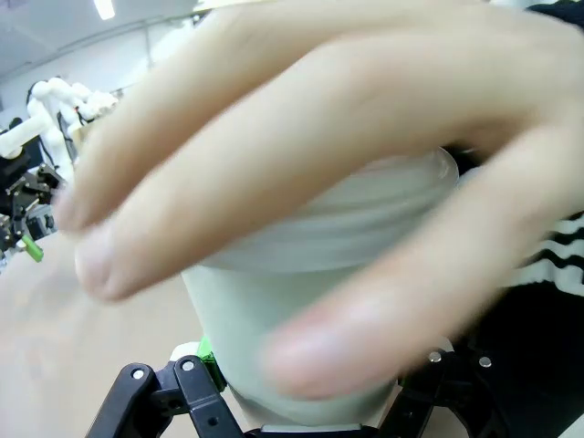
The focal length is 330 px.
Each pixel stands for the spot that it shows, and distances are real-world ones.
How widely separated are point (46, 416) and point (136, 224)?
12.98 inches

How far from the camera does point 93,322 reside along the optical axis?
0.36m

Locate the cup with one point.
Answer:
[239, 319]

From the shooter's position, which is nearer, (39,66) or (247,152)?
(247,152)

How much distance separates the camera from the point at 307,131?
0.06 m

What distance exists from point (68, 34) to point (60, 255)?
18.030ft

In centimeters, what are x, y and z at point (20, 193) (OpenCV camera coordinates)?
(-36.6, -4.3, 33.8)

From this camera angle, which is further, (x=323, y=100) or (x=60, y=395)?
(x=60, y=395)

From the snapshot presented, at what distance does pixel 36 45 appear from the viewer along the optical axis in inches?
136.35

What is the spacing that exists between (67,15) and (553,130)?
529.0cm

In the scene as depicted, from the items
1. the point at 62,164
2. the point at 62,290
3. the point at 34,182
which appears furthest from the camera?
the point at 62,164

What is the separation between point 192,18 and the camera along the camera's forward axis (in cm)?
545.2

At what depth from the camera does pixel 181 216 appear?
63mm

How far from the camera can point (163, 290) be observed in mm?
400

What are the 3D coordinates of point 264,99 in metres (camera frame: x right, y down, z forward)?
(-0.006, -0.025, 0.063)

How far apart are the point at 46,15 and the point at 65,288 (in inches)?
182.09

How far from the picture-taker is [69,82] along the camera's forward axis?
465.9 centimetres

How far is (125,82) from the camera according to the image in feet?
17.07
